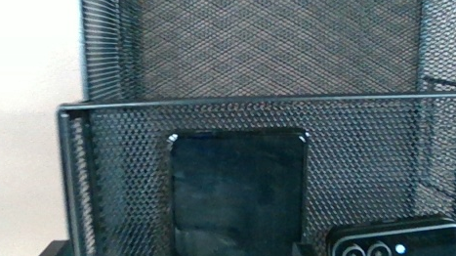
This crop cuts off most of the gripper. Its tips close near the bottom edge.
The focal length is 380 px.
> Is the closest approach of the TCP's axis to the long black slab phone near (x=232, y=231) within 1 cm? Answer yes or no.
no
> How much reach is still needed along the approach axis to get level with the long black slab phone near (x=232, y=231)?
36 mm
